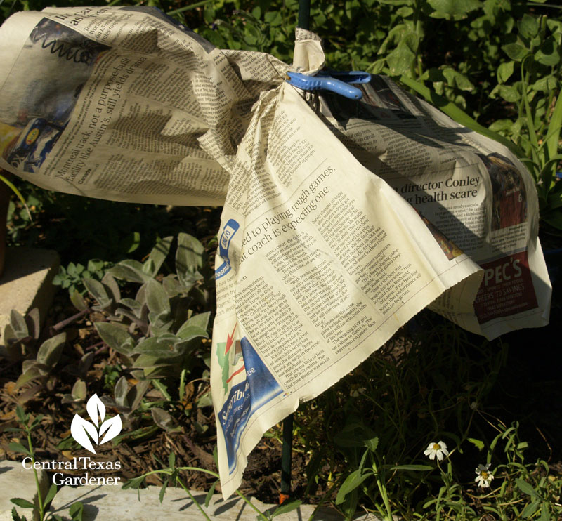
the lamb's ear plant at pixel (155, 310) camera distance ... 40.4 inches
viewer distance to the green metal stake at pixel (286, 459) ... 33.6 inches
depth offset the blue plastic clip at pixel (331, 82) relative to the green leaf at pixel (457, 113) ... -12.1 inches
